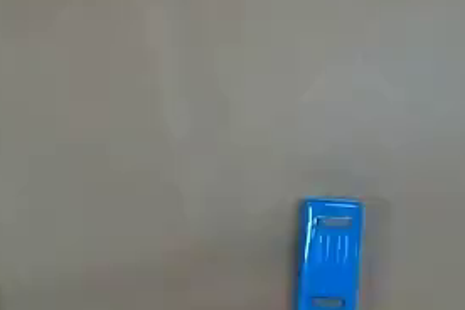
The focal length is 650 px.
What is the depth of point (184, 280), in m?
0.612
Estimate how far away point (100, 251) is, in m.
0.612
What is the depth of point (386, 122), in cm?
59.6
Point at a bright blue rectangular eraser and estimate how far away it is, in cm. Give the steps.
Pixel: (332, 221)
Endpoints: (299, 258), (359, 261)
Size in pixels = sqrt((359 - 299)^2 + (261 - 258)^2) = 60 px
Actual size: about 5.3 cm
Depth = focal length * actual size / size in pixels = 650 * 5.3 / 60 = 57.4 cm
